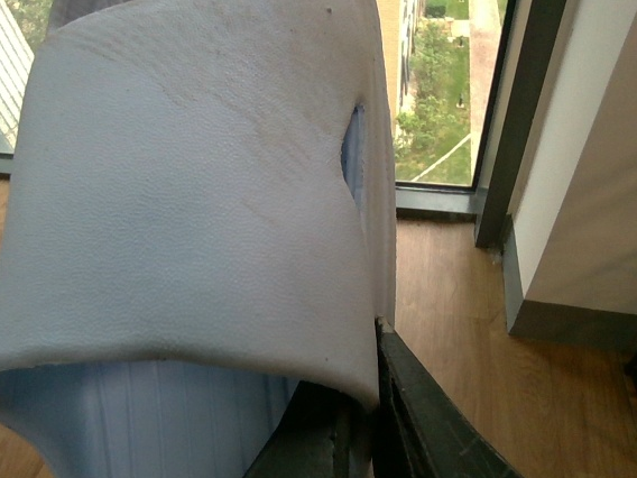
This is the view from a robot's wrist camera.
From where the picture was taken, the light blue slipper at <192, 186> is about 7 centimetres away.
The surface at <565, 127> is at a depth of 61 centimetres.
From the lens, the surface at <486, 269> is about 92 centimetres away.
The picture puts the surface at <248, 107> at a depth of 7 centimetres.
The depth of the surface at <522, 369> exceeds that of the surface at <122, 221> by 69 centimetres.
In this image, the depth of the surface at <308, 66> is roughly 8 centimetres.
